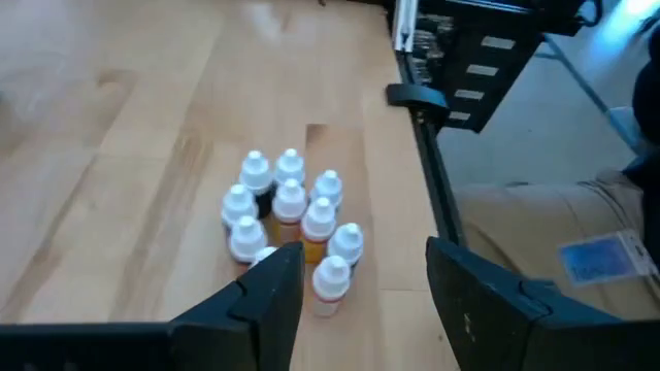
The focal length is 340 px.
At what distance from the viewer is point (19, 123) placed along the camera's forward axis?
226mm

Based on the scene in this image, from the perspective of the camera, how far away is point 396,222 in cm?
22.4

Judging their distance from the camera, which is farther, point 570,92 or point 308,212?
point 570,92

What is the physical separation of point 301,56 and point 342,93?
0.217 feet

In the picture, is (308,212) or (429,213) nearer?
(308,212)

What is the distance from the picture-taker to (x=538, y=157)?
4.761ft

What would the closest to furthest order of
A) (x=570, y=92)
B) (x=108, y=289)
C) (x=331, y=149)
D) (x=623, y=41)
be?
1. (x=108, y=289)
2. (x=331, y=149)
3. (x=570, y=92)
4. (x=623, y=41)

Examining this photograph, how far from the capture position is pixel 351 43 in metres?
0.358

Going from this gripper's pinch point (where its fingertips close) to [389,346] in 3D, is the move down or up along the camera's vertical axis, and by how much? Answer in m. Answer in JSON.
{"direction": "down", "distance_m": 0.064}

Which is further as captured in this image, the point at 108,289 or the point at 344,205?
the point at 344,205

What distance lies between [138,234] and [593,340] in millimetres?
206

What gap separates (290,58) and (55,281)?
0.254 metres

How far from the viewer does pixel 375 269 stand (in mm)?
200

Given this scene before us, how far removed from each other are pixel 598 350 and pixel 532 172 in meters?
1.556

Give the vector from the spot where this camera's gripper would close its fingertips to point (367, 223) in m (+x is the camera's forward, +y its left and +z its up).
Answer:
(0.110, -0.013, -0.003)

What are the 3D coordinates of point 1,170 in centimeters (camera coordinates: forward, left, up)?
(20.2, 20.2, 1.1)

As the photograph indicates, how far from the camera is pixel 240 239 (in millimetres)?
155

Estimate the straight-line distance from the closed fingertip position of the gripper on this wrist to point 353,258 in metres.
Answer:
0.057

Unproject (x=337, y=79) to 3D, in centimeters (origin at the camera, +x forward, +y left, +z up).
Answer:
(31.4, -0.5, 10.3)

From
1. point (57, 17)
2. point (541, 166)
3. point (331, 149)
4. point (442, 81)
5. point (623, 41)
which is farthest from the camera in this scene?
point (623, 41)

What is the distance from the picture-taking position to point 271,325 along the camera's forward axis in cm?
6.9

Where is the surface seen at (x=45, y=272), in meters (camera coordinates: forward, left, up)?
(0.170, 0.148, -0.043)

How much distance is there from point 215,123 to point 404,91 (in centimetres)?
16.9

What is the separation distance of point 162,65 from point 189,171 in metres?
0.126

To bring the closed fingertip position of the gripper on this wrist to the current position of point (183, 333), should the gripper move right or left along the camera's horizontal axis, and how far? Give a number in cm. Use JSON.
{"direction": "left", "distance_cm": 2.7}

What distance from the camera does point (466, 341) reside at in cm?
8.2

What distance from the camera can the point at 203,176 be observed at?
0.729ft
